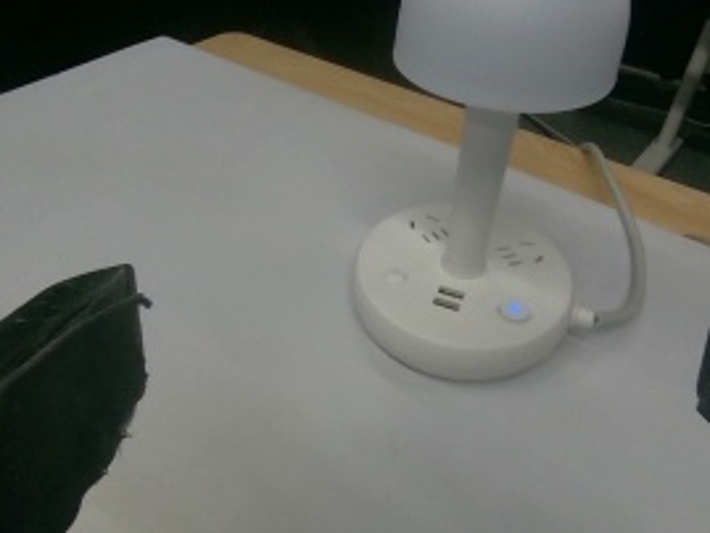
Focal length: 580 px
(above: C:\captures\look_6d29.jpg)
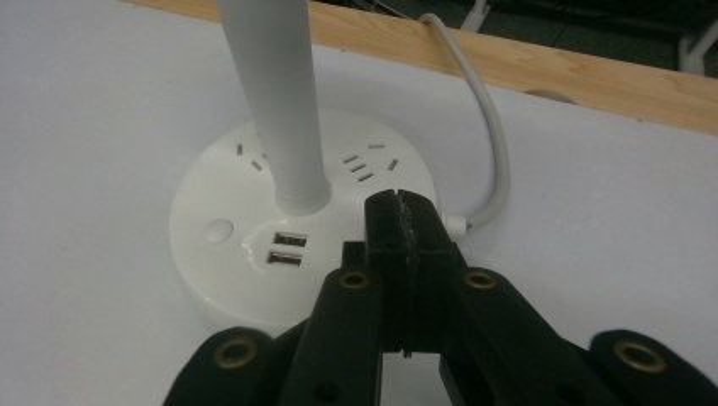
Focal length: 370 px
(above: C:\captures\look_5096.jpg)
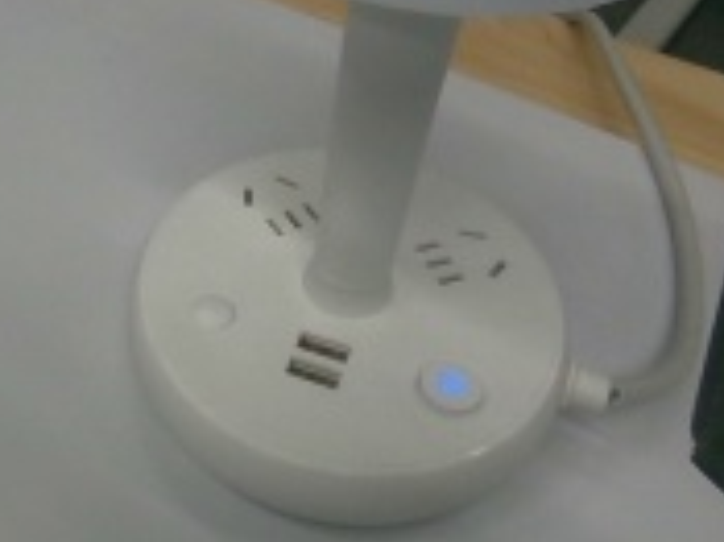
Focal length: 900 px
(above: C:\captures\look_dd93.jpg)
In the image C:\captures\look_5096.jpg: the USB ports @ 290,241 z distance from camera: 146 mm
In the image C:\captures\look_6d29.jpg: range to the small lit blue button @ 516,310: 281 mm
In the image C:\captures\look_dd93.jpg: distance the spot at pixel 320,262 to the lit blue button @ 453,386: 44 mm
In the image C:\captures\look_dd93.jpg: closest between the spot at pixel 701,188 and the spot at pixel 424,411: The spot at pixel 424,411
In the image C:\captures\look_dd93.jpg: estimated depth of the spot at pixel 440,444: 222 mm
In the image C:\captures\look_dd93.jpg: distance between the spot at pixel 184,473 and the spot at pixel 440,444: 67 mm
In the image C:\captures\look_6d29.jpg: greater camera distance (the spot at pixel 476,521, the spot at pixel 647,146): The spot at pixel 647,146
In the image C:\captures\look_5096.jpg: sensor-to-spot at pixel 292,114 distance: 114 mm
